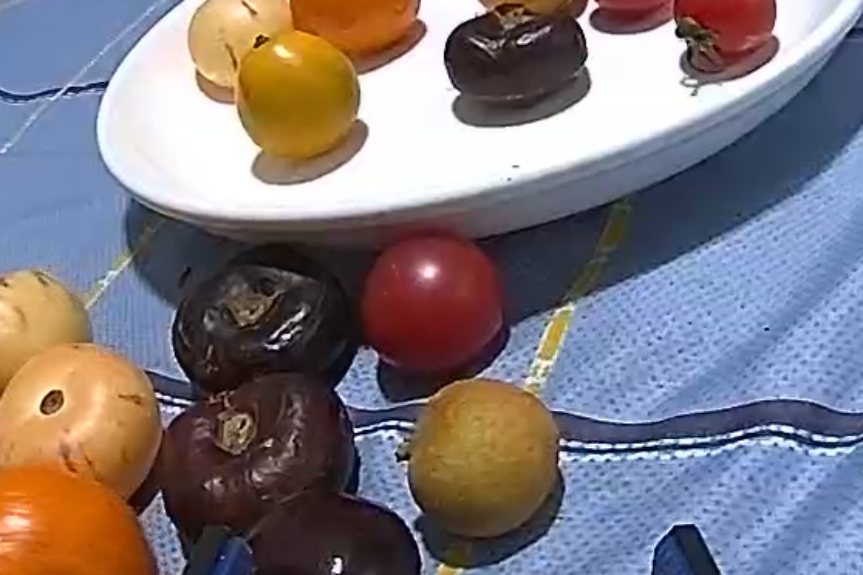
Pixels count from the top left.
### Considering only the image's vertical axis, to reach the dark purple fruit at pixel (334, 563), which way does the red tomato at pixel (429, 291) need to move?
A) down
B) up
A)

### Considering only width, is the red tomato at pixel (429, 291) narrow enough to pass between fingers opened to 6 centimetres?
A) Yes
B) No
A)

